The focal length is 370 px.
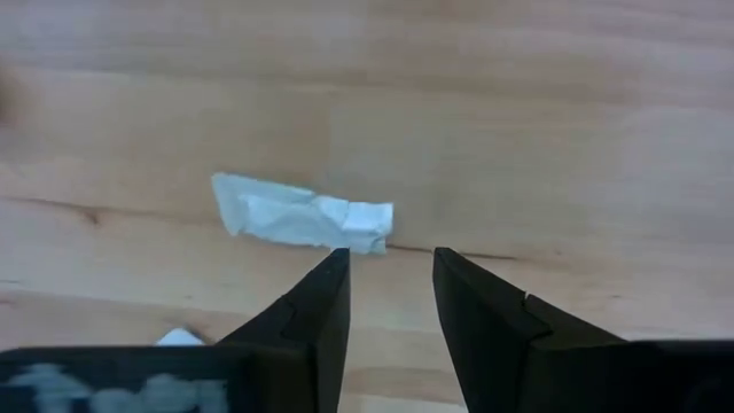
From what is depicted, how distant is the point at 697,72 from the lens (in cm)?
8.7

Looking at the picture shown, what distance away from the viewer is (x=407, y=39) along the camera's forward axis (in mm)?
91

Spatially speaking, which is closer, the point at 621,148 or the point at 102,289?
the point at 621,148

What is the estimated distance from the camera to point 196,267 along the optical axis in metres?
0.14

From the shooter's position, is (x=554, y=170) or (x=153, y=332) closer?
(x=554, y=170)

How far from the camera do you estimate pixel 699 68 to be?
0.09m

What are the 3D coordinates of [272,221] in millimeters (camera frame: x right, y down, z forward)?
(-30, 5, 123)

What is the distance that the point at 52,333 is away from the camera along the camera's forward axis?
0.577 ft

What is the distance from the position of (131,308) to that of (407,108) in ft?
0.47

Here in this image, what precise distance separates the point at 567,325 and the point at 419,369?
0.347ft

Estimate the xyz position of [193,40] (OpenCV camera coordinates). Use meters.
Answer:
(-0.045, -0.043, 0.097)

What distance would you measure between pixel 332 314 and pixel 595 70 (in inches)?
3.31

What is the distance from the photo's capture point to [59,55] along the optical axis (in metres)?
0.10

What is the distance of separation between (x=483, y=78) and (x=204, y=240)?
0.346 feet

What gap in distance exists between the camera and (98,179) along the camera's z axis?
125 mm

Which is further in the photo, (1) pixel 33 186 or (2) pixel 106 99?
(1) pixel 33 186

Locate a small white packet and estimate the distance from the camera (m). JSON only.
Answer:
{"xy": [301, 215], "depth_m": 0.120}

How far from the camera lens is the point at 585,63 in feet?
0.29
